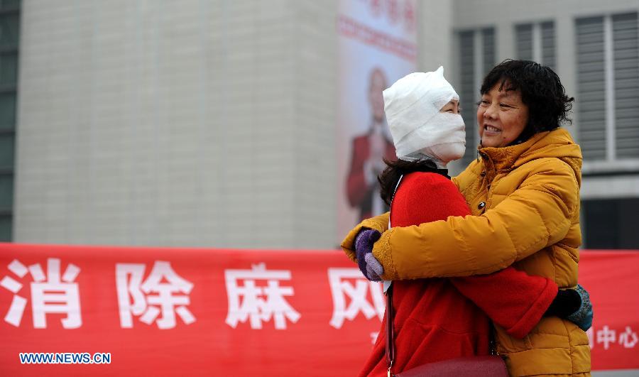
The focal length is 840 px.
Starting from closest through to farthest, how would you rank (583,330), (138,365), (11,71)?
(583,330), (138,365), (11,71)

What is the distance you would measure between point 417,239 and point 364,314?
410 cm

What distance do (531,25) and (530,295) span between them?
87.8ft

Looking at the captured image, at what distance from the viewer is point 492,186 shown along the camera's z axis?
8.63 ft

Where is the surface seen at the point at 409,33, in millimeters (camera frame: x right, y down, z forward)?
(2589, -4482, 24344)

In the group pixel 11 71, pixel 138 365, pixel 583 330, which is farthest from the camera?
pixel 11 71

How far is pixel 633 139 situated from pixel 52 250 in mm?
24012

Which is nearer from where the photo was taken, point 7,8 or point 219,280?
point 219,280

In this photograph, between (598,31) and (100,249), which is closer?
(100,249)

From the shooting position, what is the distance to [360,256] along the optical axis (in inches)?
102

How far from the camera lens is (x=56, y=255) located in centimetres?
592

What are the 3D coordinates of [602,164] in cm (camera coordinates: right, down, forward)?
(902, -77, 2692)

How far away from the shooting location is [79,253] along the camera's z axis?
5973 mm

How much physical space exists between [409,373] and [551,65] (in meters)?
26.1

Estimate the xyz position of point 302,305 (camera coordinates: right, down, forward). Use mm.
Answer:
(-124, 871, 6281)

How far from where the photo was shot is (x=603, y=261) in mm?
6836

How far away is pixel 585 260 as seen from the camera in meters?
6.78

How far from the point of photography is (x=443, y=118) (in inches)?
105

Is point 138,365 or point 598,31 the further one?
point 598,31

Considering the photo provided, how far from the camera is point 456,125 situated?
106 inches

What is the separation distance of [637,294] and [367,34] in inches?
645

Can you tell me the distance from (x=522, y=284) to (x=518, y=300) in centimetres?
5

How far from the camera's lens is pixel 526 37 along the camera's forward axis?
27.8 m
